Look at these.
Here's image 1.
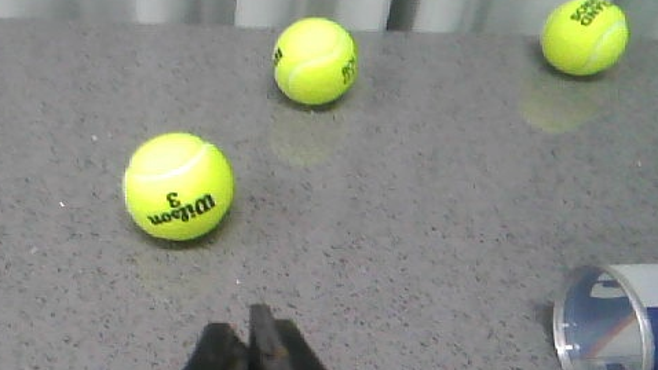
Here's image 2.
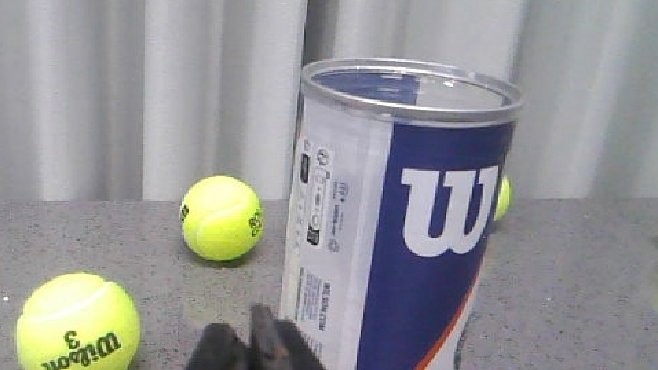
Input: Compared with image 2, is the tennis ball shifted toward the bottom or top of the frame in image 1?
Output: top
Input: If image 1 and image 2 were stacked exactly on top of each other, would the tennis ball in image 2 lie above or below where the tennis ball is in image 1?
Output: below
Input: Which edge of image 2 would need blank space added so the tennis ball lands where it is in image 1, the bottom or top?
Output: bottom
